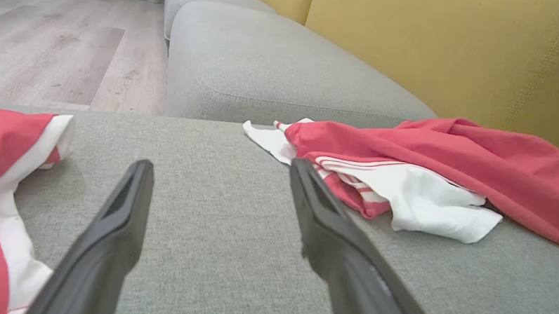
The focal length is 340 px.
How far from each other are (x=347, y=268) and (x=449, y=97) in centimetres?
87.0

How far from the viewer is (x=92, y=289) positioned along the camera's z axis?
0.062 meters

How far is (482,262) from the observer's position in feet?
0.914

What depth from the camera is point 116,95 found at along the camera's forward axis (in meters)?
1.196

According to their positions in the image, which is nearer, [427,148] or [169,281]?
[169,281]

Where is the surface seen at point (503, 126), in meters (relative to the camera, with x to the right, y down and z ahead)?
(0.439, -0.062, 0.750)

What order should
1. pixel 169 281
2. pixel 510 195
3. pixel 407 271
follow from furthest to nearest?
pixel 510 195 > pixel 407 271 > pixel 169 281

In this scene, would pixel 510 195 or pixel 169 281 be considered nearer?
pixel 169 281

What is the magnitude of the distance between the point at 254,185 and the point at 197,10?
108.3cm

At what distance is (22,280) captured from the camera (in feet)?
0.471

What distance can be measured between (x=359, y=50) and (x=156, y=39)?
1.362 meters

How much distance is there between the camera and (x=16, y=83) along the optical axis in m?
1.074

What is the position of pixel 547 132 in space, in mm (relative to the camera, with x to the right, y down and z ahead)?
(521, -49, 750)

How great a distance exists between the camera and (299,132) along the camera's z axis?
0.336m

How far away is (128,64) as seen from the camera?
1505 mm

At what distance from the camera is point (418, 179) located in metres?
0.308

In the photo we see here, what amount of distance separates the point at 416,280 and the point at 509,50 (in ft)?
2.209
